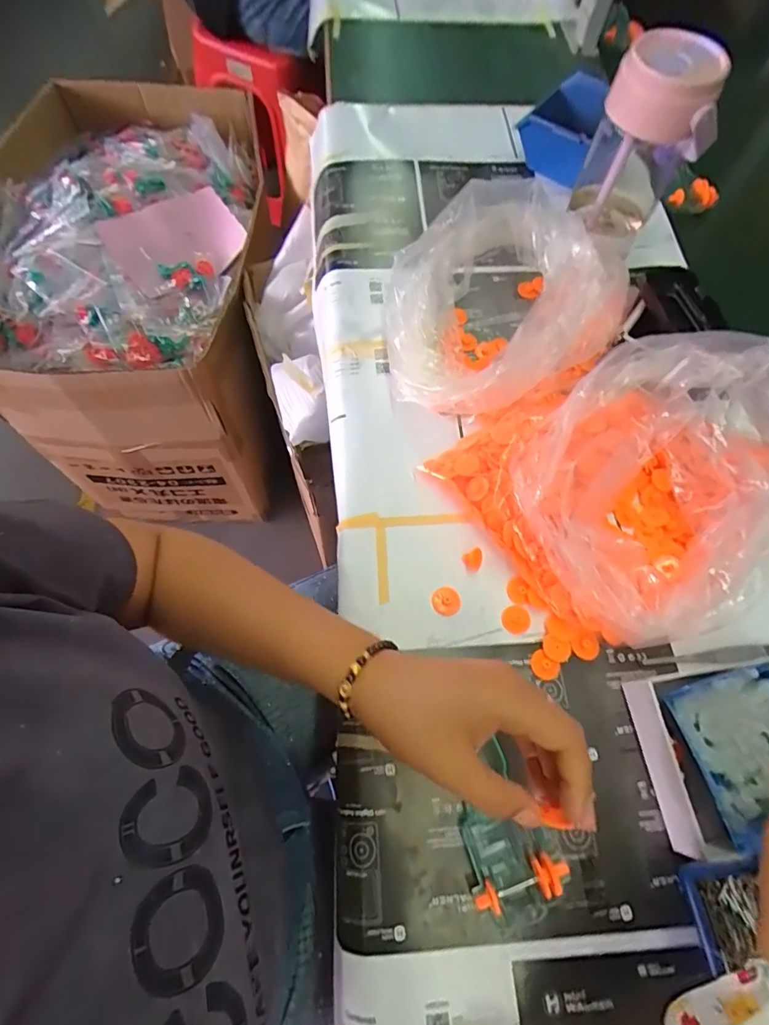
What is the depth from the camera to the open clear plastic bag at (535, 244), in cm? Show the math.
Edge pixels: (384, 297), (627, 297)
Real span across the view: about 22.4 cm
Apparent span = 627 - 384 = 243 px
Focal length: about 480 px
Distance = focal length * real span / apparent span = 480 * 22.4 / 243 = 44.2 cm
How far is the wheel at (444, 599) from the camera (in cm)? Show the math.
Edge pixels: (446, 586), (446, 617)
Real span across the view: about 2.5 cm
Apparent span = 617 - 586 = 31 px
Distance = focal length * real span / apparent span = 480 * 2.5 / 31 = 38.7 cm
